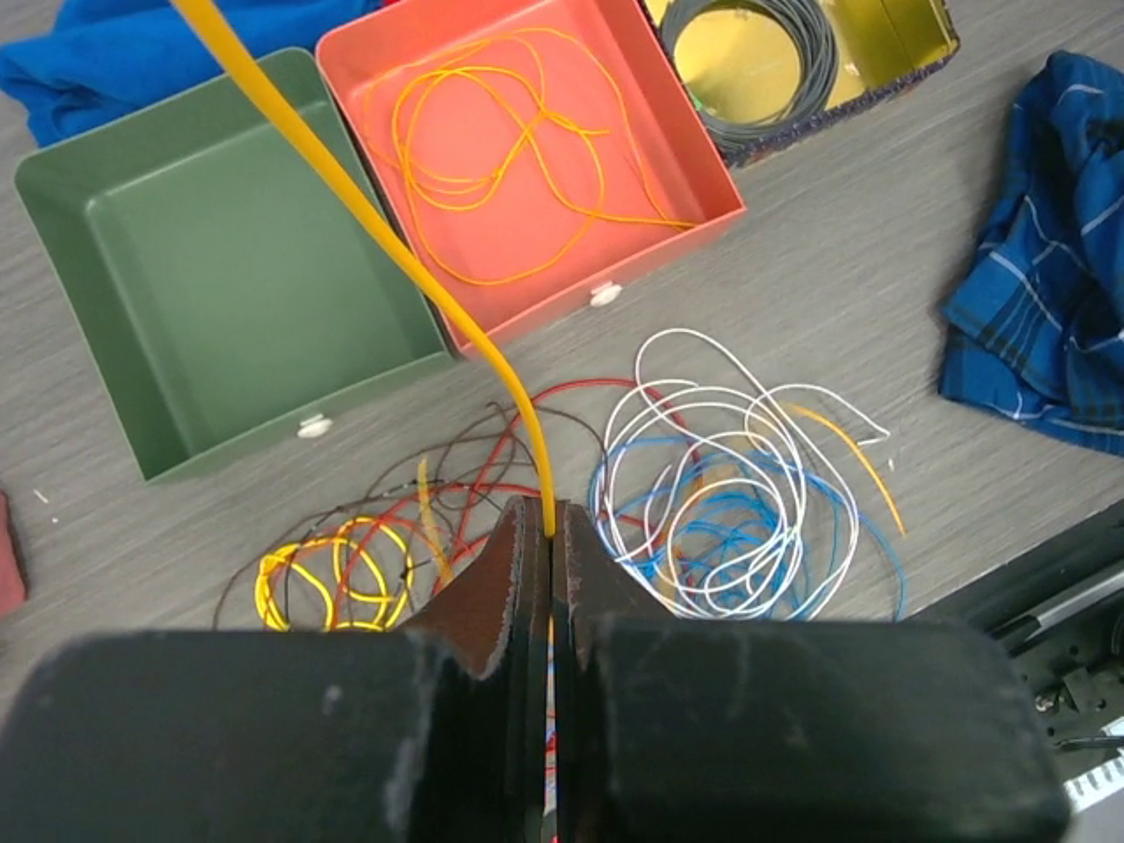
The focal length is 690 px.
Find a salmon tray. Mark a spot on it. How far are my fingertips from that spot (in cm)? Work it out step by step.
Where the fingertips would meet: pixel (548, 509), depth ≈ 14.9 cm
Salmon tray: pixel (677, 150), depth ≈ 44.1 cm
Forward = object depth − fingertip depth = 44.1 − 14.9 = 29.2 cm
Right of the fingertips ≈ 7.6 cm
Down from the fingertips ≈ -19.5 cm
Distance = √(forward² + right² + down²) = √(29.2² + 7.6² + (-19.5)²) = 35.9 cm
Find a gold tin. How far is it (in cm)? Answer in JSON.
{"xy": [896, 36], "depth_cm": 44.2}
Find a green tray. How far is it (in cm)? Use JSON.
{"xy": [230, 299], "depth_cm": 44.0}
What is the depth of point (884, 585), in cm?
45.8
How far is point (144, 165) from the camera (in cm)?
42.8
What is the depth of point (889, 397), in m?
0.458
